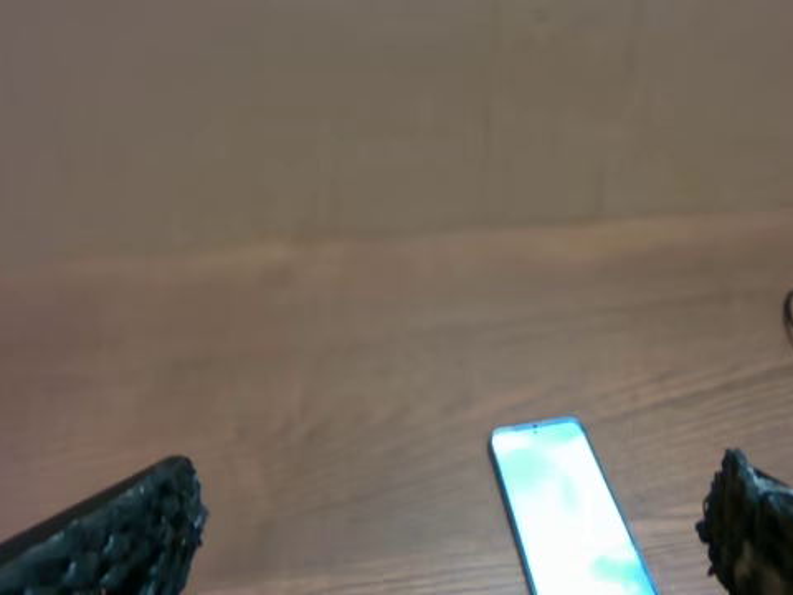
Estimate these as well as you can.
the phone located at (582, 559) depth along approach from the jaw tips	166 millimetres
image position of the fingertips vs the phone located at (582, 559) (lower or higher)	higher
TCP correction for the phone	77 millimetres to the right; 232 millimetres down
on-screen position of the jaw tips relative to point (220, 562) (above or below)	above
